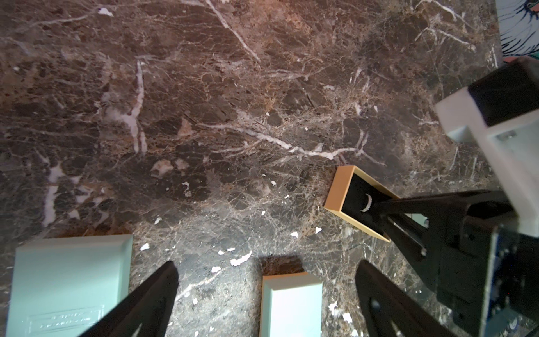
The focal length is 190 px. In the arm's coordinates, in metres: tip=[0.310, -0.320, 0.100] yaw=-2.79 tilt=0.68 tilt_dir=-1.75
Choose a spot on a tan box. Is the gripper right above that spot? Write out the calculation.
Tan box: at (345, 172)
Spot straight below the gripper: (230, 232)
Gap right in the image ~ 0.122 m
Gap up in the image ~ 0.051 m
Image right, in the arm's axes = (cos(yaw), sin(yaw)) = (cos(-2.79), sin(-2.79)) = (-0.939, -0.344)
Image up, in the arm's axes = (-sin(yaw), cos(yaw)) = (0.344, -0.939)
Move = gap right * image right + gap up * image up = 0.122 * (-0.939, -0.344) + 0.051 * (0.344, -0.939) = (-0.097, -0.090) m
Target = tip + move = (0.310, -0.320) + (-0.097, -0.090) = (0.213, -0.410) m
Length of the move = sqrt((-0.097)**2 + (-0.090)**2) = 0.132 m
Lined up (within 0.02 m)? 0.132 >= 0.02, so no
